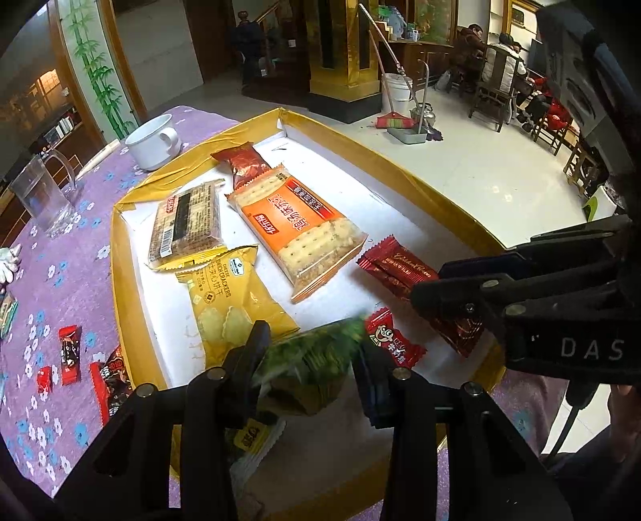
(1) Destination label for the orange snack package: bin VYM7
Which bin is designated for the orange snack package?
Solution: The orange snack package is designated for bin VYM7.
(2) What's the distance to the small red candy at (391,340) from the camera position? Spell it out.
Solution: five inches
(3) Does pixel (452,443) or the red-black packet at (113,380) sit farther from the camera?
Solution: the red-black packet at (113,380)
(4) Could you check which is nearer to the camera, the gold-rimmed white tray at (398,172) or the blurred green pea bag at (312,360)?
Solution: the blurred green pea bag
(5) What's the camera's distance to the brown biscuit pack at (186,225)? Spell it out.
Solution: eight inches
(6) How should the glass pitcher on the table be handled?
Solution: It should be grasped securely by its handle and kept upright, as glass can break.
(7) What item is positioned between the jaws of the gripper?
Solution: A green snack packet.
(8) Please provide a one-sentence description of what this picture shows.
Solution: A black robotic gripper reaches over a tray of packaged snacks set on a floral tablecloth, with a tiled room and several people in the background.
